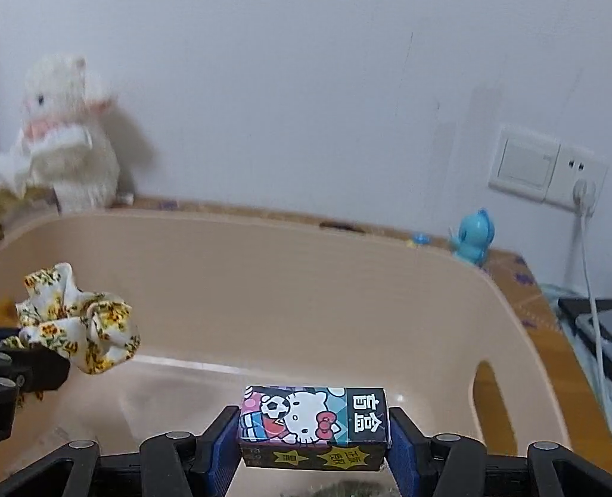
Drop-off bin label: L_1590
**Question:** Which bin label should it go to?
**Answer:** It should go to the bin labelled L_1590.

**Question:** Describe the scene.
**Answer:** A gripper holds a small Hello Kitty box over a beige plastic basket, while another dark gripper at the left holds a floral scrunchie. Behind the basket are a white stuffed animal, a small blue figure and a pale wall with a switch and a socket.

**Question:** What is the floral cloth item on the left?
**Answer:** It is a scrunchie with a yellow flower print.

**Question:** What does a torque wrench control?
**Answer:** How tightly a fastener is turned

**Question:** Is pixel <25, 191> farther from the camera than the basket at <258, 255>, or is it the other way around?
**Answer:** pixel <25, 191>

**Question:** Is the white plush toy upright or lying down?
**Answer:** Upright

